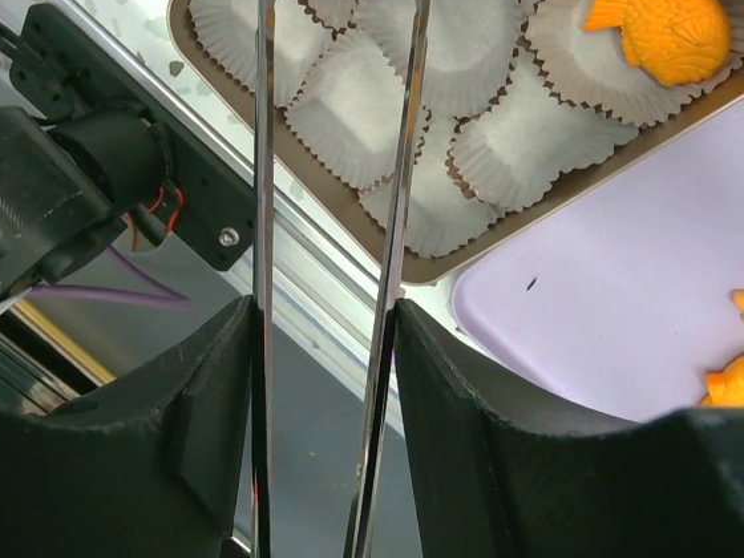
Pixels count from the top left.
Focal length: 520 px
Relative to the gripper, the orange fish-shaped cookie seen at (678, 32) is on the right.
The fingertips would come level with the orange fish-shaped cookie seen at (678, 32) after a forward move of 4 inches.
